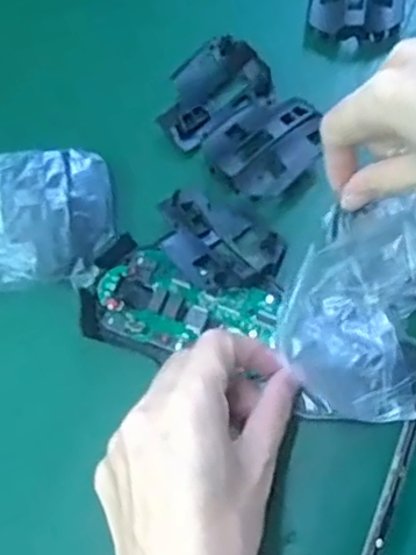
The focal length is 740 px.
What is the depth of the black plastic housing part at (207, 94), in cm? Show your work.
Endpoints: (160, 127), (260, 56)
True span ≈ 6.7 cm
Span in pixels = √((260 − 160)² + (127 − 56)²) = 123 px
Depth = focal length × true span / span in pixels = 740 × 6.7 / 123 = 40.3 cm
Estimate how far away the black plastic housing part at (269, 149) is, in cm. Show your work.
Endpoints: (227, 185), (312, 105)
True span ≈ 6.2 cm
Span in pixels = √((312 − 227)² + (185 − 105)²) = 117 px
Depth = focal length × true span / span in pixels = 740 × 6.2 / 117 = 39.2 cm
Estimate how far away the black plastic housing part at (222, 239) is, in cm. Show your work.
Endpoints: (160, 205), (283, 260)
True span ≈ 6.9 cm
Span in pixels = √((283 − 160)² + (260 − 205)²) = 135 px
Depth = focal length × true span / span in pixels = 740 × 6.9 / 135 = 37.8 cm
